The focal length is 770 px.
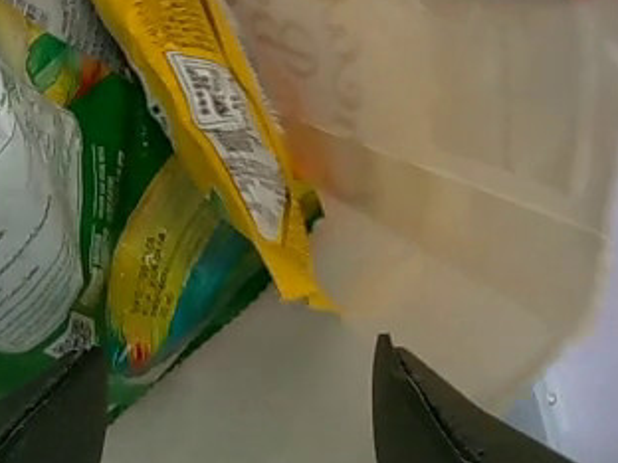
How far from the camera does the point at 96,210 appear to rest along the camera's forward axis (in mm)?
170

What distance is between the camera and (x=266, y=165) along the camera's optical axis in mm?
173

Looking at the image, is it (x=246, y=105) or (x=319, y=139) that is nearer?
(x=246, y=105)

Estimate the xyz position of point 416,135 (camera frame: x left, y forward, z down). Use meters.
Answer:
(-0.024, 0.178, -0.022)

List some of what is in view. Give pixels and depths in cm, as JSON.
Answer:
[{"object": "yellow packet", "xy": [161, 18], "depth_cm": 16.4}]

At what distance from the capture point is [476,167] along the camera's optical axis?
0.169 meters

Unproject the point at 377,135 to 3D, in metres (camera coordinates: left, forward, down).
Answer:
(-0.016, 0.189, -0.023)

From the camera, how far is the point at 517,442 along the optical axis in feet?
0.325

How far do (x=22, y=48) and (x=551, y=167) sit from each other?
10.4cm

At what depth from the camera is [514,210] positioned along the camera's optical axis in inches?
6.62

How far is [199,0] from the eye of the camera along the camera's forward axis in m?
0.173

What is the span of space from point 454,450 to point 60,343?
4.14 inches

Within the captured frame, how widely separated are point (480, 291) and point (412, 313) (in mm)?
17

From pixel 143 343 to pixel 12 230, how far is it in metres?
0.054

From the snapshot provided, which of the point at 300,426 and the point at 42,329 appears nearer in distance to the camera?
the point at 42,329

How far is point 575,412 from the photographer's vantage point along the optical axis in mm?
709

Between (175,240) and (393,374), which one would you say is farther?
(175,240)

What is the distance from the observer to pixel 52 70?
0.157 meters
